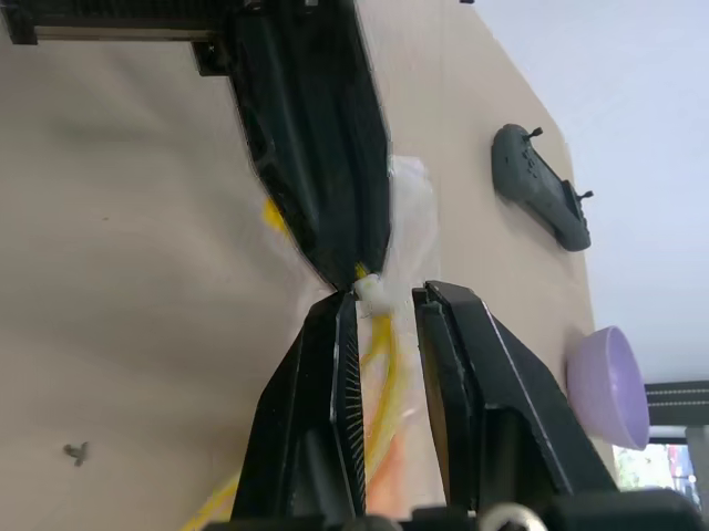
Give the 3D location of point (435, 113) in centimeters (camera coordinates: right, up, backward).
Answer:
(7.7, 13.7, -39.2)

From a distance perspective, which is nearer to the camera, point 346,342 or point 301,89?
point 346,342

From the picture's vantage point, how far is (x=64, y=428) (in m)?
0.141

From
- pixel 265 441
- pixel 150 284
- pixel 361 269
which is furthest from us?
pixel 150 284

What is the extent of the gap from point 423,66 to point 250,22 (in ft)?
1.088

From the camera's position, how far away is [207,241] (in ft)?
0.648

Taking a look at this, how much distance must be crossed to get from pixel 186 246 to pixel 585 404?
411 mm

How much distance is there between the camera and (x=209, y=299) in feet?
0.628

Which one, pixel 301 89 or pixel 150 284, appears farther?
pixel 150 284

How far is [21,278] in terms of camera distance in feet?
0.468

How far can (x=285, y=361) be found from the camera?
0.075 meters

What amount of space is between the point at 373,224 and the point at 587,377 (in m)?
0.421

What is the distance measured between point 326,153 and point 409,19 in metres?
0.355

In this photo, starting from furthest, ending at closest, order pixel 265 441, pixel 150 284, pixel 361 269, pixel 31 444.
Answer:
pixel 150 284 > pixel 31 444 > pixel 361 269 > pixel 265 441

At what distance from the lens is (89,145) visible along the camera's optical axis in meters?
0.169

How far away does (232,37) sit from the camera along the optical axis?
0.104m

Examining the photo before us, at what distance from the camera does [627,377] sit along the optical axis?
17.74 inches

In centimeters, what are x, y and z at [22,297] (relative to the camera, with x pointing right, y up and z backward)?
(-10.8, -1.0, -14.2)

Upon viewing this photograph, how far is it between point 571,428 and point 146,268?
161mm

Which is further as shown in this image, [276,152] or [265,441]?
[276,152]

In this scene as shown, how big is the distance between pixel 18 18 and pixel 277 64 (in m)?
0.058

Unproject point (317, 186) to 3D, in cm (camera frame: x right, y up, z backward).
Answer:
(-0.8, 1.9, -10.6)

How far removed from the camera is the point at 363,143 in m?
0.107
